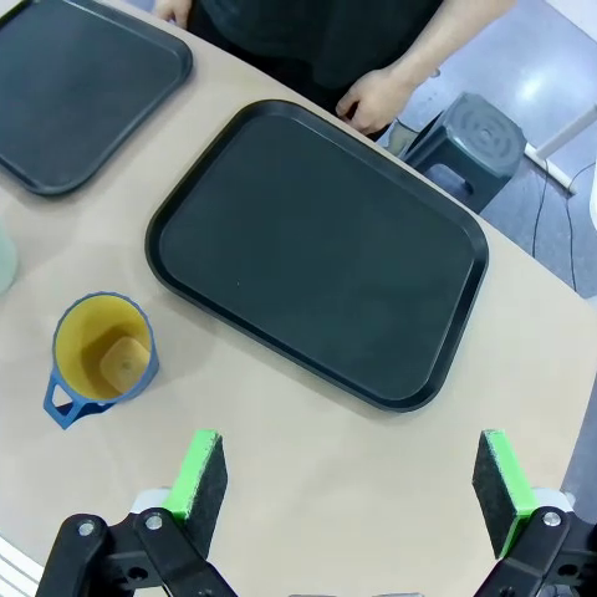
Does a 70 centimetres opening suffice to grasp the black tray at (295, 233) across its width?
yes

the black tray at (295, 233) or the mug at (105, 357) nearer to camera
mug

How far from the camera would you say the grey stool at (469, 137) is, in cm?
123.6

